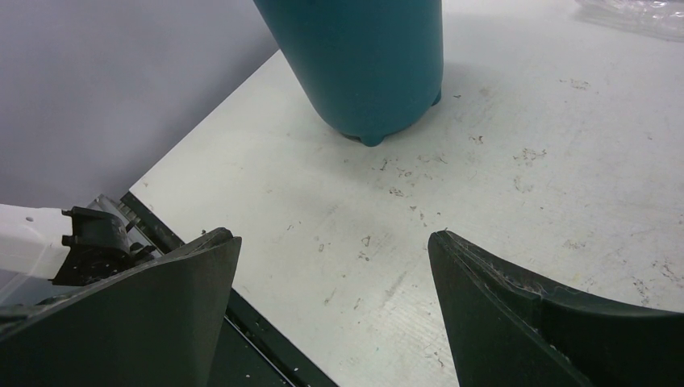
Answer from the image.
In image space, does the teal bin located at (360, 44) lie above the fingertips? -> yes
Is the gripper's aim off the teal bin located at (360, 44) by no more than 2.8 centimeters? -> no
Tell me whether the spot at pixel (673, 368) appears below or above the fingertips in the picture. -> below
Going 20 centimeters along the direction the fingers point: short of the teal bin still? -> yes
